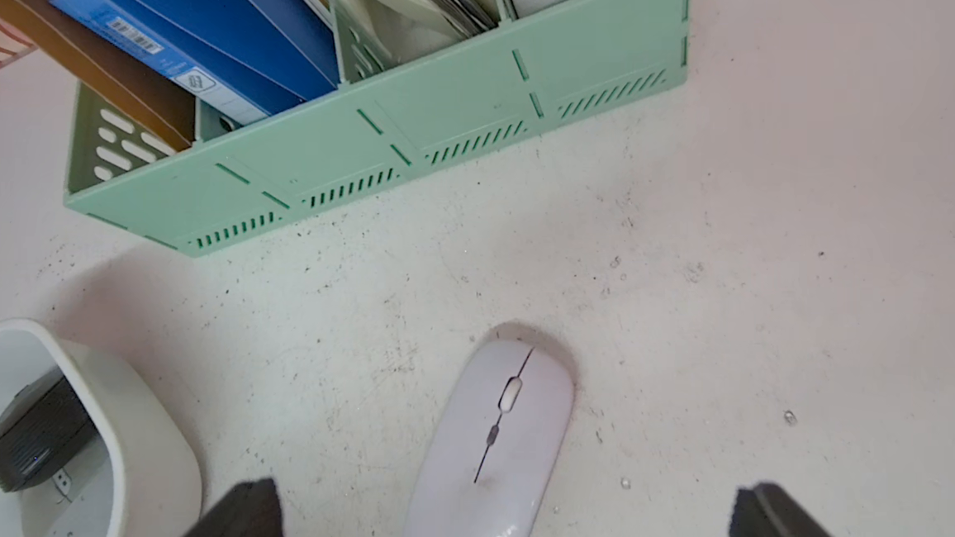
The mint-green file organizer located at (567, 62) lies roughly 8.5 inches from the fingertips.
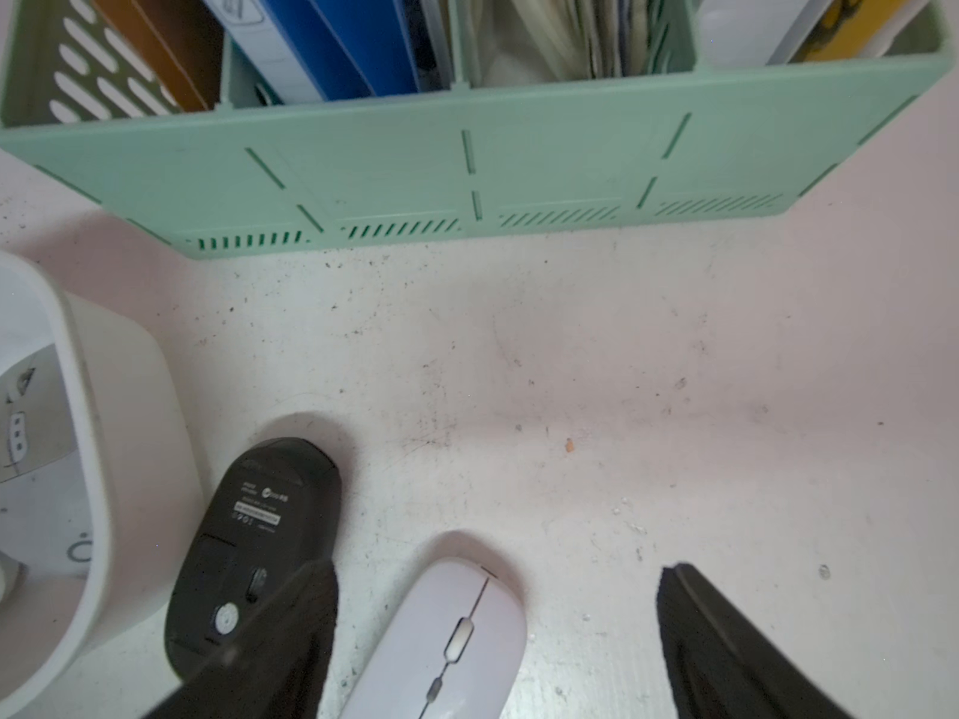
The white mouse located at (443, 667) lies roughly 4.4 inches from the fingertips.
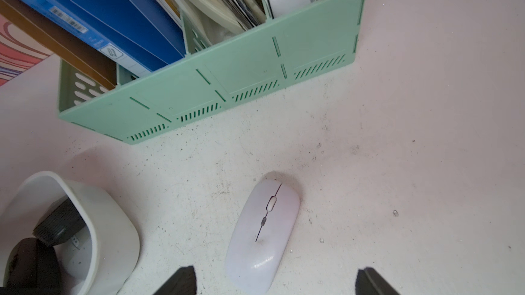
The mouse located at (262, 231) lies roughly 4.4 inches from the fingertips.
